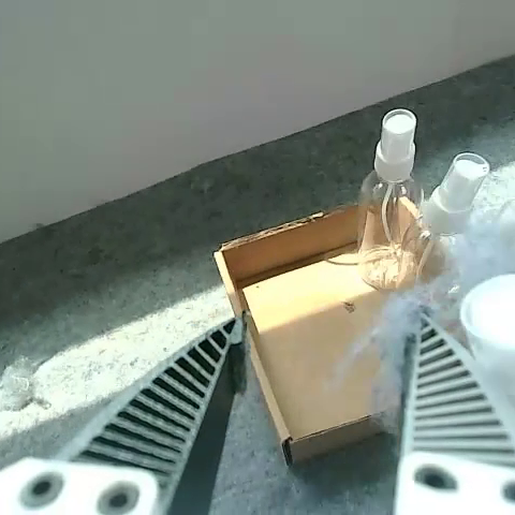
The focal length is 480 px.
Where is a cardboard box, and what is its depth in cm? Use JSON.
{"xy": [289, 274], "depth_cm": 38.8}
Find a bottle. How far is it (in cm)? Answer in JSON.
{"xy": [390, 193], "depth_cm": 30.4}
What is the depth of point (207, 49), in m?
0.408
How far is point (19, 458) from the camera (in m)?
0.321
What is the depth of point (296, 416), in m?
0.314
